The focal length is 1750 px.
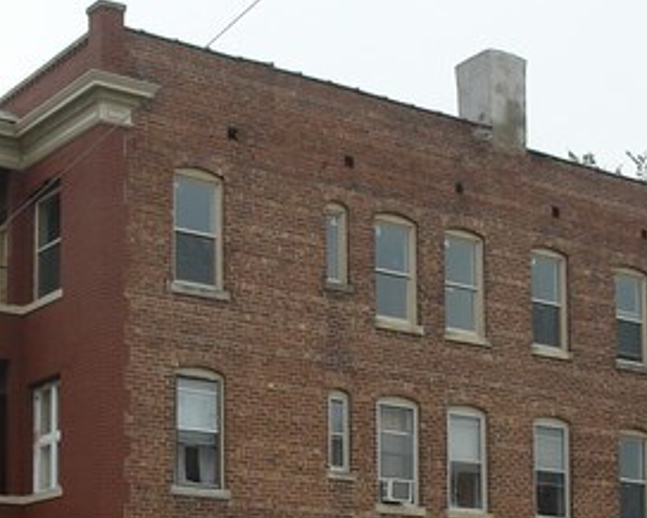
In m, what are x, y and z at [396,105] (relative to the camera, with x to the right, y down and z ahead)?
(1.31, -2.78, 32.32)

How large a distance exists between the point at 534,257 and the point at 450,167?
2.77 m

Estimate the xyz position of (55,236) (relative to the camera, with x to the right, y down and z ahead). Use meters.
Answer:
(-4.48, -0.38, 29.28)

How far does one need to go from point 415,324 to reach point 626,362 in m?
5.98

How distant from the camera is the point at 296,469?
96.2ft

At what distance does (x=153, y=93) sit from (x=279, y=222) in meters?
3.28

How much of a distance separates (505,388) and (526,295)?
193cm

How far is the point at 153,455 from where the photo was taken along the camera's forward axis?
27.3 m

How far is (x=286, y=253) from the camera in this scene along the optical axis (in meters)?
29.9

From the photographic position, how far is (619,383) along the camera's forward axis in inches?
1395

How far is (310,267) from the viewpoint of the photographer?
3021 centimetres

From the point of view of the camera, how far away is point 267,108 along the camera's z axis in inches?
1186

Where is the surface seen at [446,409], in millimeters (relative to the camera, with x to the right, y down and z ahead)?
(2239, 2762, 32125)

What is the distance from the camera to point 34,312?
95.2 feet

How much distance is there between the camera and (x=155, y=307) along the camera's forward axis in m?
27.8

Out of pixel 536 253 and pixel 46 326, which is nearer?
pixel 46 326

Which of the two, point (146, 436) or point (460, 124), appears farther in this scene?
point (460, 124)

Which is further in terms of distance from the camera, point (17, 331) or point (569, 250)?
point (569, 250)

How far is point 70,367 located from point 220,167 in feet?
13.7

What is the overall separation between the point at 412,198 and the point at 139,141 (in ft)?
20.4

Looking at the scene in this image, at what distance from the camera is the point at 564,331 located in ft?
114
